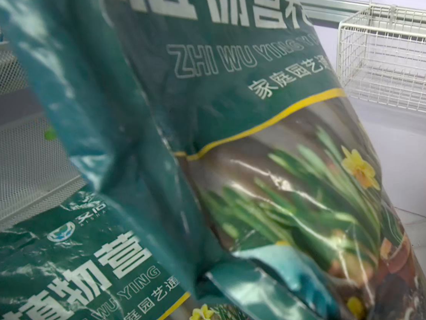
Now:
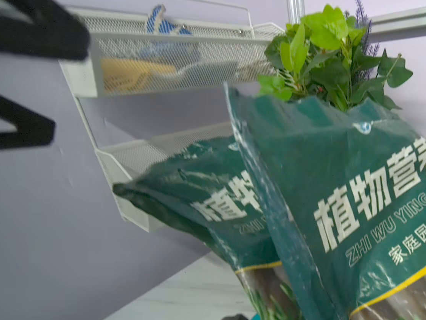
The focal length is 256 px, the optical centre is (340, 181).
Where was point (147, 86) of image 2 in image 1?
out of view
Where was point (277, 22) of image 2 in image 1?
out of view
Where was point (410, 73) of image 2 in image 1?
hidden
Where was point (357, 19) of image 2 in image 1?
hidden
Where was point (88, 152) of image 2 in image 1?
out of view
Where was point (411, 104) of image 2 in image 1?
hidden
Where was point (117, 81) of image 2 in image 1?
out of view
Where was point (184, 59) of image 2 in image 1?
out of view
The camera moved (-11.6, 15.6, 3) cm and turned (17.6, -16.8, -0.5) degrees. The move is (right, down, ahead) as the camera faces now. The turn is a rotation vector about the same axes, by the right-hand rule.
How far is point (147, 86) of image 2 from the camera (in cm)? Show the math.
In image 1: out of view, so can't triangulate
Depth: about 33.0 cm
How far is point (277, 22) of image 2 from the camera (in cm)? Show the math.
In image 1: out of view, so can't triangulate
Depth: about 63.4 cm
